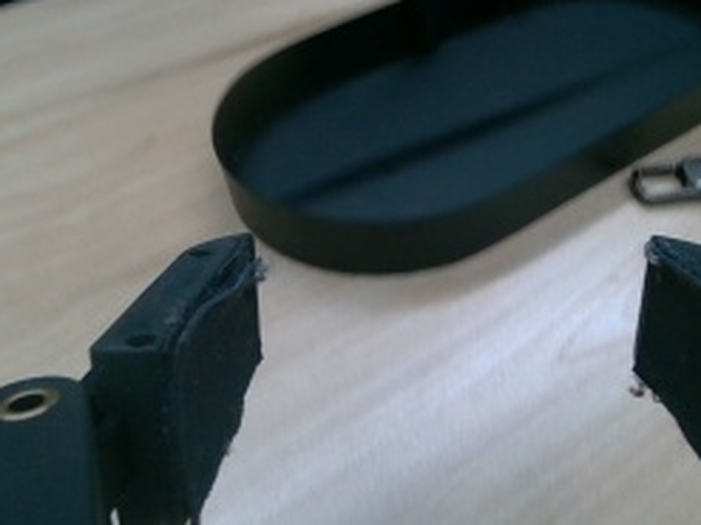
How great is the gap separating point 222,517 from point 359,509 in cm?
4.0

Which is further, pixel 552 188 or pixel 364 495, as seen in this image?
pixel 552 188

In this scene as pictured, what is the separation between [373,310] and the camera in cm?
23.1

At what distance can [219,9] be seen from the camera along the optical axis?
41.3cm

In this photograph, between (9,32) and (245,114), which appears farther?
(9,32)

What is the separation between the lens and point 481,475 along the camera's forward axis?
0.184 meters

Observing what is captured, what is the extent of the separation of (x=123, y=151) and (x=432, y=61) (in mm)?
171

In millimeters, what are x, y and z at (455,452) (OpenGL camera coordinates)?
(33, -58, -190)

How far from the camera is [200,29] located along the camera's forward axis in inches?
15.61

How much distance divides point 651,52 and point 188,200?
0.257 meters

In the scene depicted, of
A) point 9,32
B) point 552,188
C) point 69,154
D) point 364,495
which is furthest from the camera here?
point 9,32

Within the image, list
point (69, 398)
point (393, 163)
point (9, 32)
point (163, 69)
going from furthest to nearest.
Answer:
point (9, 32) → point (163, 69) → point (393, 163) → point (69, 398)

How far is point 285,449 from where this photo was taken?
0.649 ft

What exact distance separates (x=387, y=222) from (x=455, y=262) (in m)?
0.037

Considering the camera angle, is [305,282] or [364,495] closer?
[364,495]

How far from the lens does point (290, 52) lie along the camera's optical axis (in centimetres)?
30.8

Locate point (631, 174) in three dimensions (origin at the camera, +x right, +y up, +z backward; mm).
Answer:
(124, 39, -262)

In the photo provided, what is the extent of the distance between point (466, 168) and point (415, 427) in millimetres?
127

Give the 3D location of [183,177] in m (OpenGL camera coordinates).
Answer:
(-0.078, 0.040, -0.295)

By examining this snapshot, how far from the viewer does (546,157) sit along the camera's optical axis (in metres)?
0.276

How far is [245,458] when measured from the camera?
0.648ft

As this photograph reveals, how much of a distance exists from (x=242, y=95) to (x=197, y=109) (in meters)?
0.052

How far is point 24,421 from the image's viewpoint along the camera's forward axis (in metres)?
0.066
